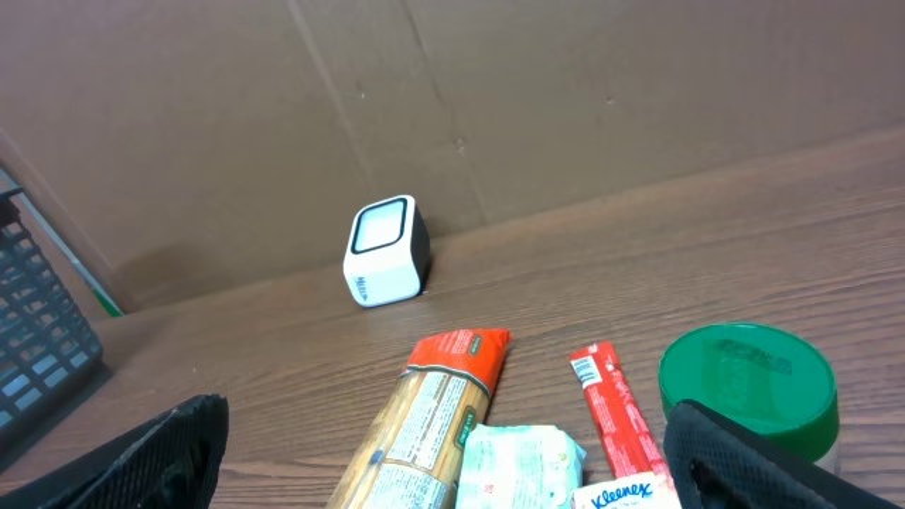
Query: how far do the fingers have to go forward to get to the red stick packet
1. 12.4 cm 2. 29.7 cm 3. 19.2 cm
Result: 1
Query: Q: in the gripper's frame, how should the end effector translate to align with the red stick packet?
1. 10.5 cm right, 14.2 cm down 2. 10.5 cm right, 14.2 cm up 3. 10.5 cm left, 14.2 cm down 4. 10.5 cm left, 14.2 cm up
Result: 1
